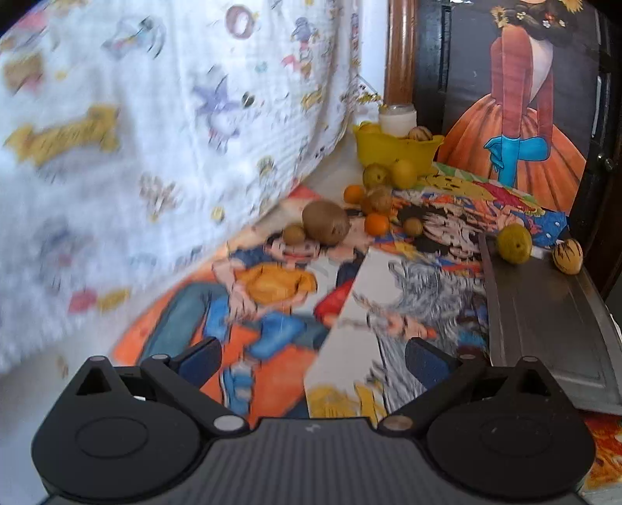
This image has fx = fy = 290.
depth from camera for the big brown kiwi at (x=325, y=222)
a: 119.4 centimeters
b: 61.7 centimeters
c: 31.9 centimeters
c

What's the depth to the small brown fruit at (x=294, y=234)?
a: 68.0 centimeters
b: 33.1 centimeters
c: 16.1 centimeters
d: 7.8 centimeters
b

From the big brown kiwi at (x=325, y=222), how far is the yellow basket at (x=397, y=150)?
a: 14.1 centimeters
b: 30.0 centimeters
b

